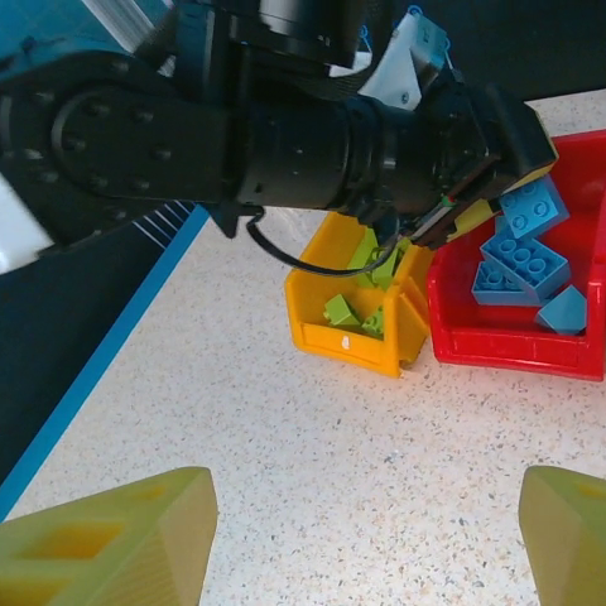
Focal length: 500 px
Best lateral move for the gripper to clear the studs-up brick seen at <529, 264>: left.
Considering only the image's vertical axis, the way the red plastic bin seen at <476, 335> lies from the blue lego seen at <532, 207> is down.
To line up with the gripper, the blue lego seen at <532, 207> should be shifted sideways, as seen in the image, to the left.
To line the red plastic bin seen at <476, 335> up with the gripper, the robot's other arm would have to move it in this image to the left.
